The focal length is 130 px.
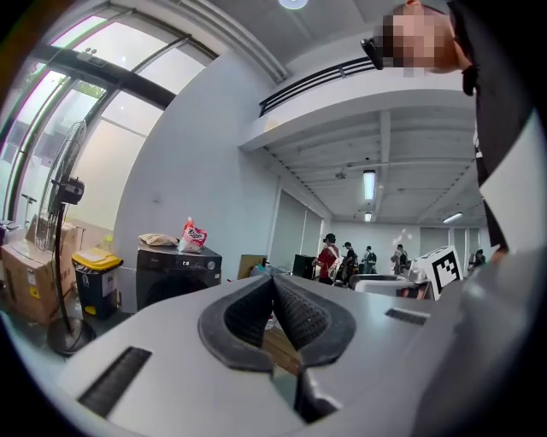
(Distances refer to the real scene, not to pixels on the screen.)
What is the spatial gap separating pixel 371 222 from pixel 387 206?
1.024 m

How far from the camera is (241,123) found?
187.7cm

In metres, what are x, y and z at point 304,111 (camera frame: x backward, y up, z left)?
(-1.154, 1.133, -0.338)

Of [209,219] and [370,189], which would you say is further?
[370,189]

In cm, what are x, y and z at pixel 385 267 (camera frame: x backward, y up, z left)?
(-362.8, -192.1, -406.5)

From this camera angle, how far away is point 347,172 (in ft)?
7.988

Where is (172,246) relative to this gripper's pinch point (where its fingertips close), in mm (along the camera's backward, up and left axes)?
(-731, -192, 802)

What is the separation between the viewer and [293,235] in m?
3.529

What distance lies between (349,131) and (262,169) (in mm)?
1581

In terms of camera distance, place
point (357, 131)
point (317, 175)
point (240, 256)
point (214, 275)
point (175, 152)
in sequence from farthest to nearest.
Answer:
point (317, 175), point (240, 256), point (357, 131), point (175, 152), point (214, 275)

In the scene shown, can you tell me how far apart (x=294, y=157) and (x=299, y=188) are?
100.1cm

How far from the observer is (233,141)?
5.941 feet

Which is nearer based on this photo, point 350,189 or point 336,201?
point 350,189

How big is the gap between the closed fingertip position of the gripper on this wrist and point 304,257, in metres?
3.128

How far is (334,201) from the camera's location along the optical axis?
4.169 m

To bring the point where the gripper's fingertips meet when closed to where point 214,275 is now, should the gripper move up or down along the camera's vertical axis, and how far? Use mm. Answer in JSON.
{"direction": "down", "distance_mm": 419}

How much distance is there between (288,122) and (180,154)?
132.6 centimetres

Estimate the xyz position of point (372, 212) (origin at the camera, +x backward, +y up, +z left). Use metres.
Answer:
(-3.631, 0.072, -3.250)

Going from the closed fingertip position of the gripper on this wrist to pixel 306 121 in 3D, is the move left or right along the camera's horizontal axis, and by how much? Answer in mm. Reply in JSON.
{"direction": "right", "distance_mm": 359}

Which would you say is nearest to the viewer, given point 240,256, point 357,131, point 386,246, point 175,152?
point 175,152

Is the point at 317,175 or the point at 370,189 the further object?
the point at 317,175

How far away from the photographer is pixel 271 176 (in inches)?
100.90

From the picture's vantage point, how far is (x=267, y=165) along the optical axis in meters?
2.443

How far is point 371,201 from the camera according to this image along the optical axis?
3378 millimetres

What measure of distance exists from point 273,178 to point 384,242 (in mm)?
4637

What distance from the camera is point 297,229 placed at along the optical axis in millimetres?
3658

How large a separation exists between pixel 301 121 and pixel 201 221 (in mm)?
1713
